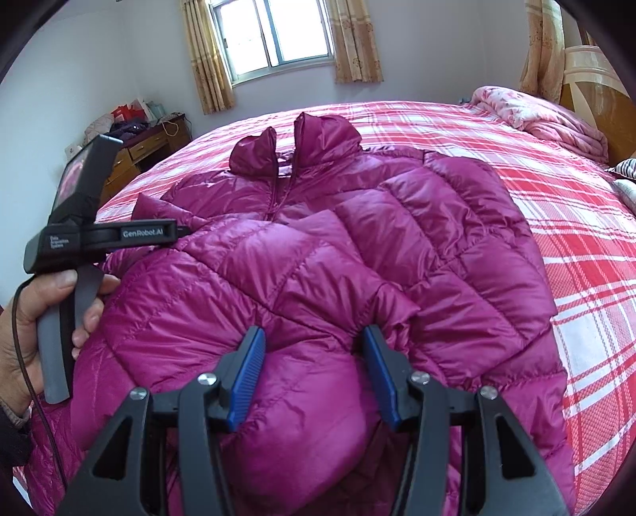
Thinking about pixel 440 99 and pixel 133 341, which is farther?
pixel 440 99

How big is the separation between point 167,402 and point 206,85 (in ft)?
7.225

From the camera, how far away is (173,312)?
115 mm

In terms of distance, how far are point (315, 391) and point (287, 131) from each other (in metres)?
0.612

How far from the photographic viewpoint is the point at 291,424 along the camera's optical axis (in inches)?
3.13

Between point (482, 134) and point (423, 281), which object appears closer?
point (423, 281)

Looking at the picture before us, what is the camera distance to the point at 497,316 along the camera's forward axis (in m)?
0.089

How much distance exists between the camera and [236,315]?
12.0cm

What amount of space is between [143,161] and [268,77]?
47.42 inches

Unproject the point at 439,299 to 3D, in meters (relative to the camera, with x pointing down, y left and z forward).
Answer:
(0.014, -0.063, 0.107)

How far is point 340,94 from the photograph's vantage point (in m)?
1.425

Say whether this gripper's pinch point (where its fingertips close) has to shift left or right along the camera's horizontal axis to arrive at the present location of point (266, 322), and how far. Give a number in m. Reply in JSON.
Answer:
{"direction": "left", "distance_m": 0.023}

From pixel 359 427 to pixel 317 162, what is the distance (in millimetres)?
233

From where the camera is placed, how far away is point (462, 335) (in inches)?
3.64

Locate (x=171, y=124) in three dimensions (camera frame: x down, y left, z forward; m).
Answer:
(-1.253, 1.198, 1.560)

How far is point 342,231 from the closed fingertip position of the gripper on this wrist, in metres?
0.070

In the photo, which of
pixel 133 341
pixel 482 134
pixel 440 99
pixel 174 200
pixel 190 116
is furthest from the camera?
pixel 190 116

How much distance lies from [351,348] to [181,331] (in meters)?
0.086

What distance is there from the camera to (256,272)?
0.431ft

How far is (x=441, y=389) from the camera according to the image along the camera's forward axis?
0.066 m

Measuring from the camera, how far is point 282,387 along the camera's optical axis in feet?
0.311

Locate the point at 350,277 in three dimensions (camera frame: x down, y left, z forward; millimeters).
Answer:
(4, -20, 122)

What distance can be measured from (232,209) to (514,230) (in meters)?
0.247

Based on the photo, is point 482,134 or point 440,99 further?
point 440,99

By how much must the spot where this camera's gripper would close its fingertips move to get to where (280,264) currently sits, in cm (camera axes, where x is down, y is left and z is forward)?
(-4.0, 1.8, 0.4)

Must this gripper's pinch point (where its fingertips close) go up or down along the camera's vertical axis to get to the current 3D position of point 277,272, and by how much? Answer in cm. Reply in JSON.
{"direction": "up", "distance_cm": 3.6}

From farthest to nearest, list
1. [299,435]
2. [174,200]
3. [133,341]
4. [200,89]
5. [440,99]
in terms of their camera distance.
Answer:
[200,89], [440,99], [174,200], [133,341], [299,435]
